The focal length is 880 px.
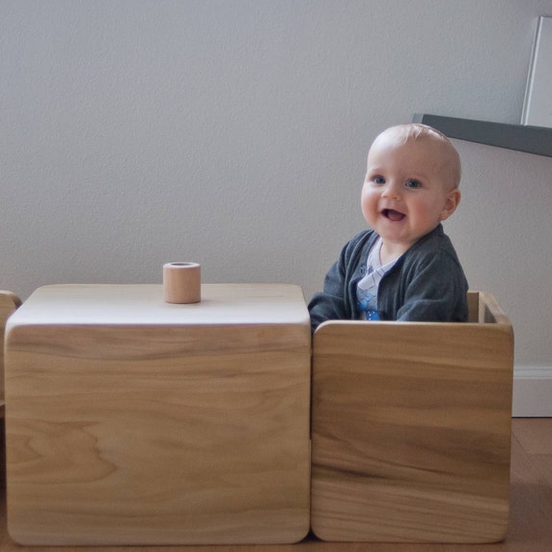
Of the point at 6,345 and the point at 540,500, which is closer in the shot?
the point at 6,345

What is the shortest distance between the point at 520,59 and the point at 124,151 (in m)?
0.72

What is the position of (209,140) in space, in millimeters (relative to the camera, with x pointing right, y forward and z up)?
(-117, 1562, 241)

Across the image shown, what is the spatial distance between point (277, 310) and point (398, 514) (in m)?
0.31

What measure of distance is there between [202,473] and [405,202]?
46 centimetres

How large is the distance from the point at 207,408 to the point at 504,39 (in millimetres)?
884

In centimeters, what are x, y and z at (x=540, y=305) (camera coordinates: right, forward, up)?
(50, 166, -6)

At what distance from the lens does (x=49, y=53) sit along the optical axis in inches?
60.1

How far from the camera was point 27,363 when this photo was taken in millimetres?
1111

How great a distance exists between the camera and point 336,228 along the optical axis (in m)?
1.61

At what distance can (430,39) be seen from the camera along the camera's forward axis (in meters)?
1.56

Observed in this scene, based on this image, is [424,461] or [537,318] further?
[537,318]

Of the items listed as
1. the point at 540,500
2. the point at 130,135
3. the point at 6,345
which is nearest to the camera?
the point at 6,345

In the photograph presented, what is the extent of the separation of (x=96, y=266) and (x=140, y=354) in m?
0.52

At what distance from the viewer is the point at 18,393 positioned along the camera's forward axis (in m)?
1.12

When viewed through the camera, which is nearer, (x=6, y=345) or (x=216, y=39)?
(x=6, y=345)

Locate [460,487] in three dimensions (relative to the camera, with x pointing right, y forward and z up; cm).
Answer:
(24, 116, -28)

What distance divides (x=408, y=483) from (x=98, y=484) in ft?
1.33

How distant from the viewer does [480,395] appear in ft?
3.74

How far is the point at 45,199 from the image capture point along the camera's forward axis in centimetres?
157

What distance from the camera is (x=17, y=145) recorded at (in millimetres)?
1548

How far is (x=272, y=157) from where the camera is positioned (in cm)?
157

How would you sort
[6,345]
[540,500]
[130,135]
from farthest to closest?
[130,135] → [540,500] → [6,345]
